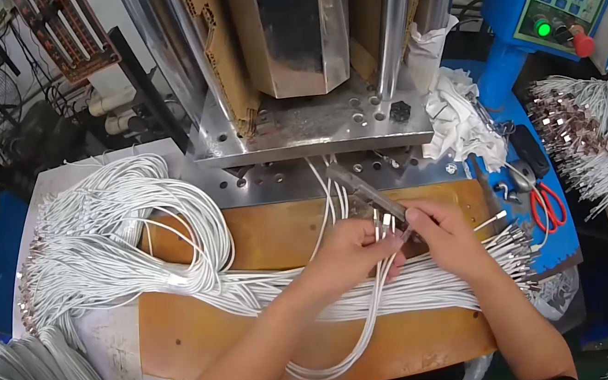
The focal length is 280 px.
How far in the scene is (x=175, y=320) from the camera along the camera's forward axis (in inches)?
13.64

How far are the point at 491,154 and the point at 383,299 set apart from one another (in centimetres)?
28.9

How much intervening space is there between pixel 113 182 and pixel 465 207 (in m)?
0.606

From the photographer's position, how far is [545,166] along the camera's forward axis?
359mm

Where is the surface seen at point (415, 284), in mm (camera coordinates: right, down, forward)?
(138, 118, 320)

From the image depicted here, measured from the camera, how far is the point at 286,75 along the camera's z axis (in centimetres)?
26.3

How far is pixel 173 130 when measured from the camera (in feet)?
1.404

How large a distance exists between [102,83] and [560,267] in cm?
156.8

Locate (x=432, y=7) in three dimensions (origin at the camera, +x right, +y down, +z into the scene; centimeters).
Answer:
(15.5, -22.1, 26.5)

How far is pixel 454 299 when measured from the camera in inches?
12.02

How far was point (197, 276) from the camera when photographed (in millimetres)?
328

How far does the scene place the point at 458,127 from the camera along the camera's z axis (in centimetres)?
40.3

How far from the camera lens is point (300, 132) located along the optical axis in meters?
0.312

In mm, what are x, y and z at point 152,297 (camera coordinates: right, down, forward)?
(-232, 164, 364)

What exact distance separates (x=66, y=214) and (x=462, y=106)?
790mm

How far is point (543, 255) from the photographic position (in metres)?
0.302
